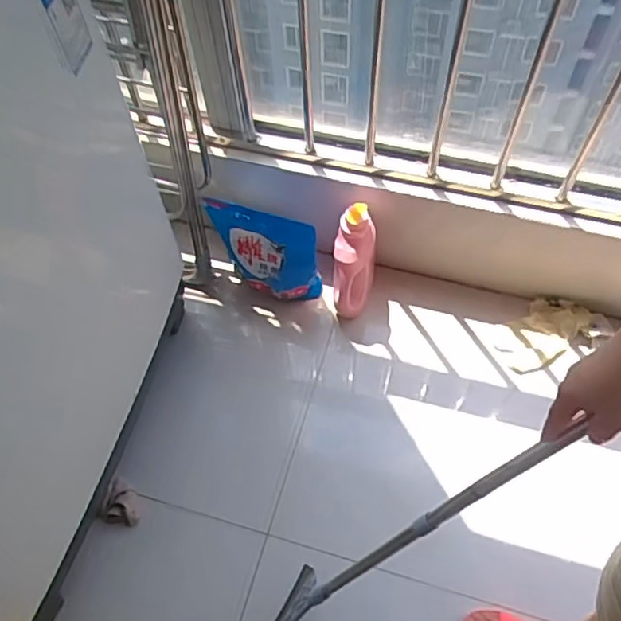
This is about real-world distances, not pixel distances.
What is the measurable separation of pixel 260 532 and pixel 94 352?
1.666ft

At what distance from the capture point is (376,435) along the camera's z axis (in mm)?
1260

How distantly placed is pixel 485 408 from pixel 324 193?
1.817 feet

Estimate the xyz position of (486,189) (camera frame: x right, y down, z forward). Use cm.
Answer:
(33.4, -22.9, 117.1)

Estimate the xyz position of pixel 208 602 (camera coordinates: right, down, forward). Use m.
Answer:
(-0.180, 0.518, 1.097)

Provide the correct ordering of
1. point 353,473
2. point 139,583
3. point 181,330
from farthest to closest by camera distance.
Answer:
point 181,330 > point 353,473 > point 139,583

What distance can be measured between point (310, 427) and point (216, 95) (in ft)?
2.308

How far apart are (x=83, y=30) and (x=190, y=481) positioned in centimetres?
81.6

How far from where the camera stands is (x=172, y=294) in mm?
1394

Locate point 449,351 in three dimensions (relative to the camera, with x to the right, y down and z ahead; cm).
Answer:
(30.1, 8.9, 133.9)

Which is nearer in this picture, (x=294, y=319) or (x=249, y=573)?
(x=249, y=573)

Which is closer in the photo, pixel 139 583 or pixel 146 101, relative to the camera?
pixel 139 583

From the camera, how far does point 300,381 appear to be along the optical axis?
1.332 meters

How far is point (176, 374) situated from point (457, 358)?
605 millimetres

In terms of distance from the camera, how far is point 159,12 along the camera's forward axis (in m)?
1.030

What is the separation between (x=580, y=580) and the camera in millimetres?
1110

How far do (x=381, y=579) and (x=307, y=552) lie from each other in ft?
0.462

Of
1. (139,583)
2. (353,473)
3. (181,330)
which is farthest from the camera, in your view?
(181,330)

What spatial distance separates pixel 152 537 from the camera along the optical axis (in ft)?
3.734

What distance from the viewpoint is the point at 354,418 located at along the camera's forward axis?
128.2 centimetres

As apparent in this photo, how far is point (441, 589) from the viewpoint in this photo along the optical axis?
44.00 inches

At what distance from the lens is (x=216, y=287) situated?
1425 mm

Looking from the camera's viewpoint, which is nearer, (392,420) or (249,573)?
(249,573)
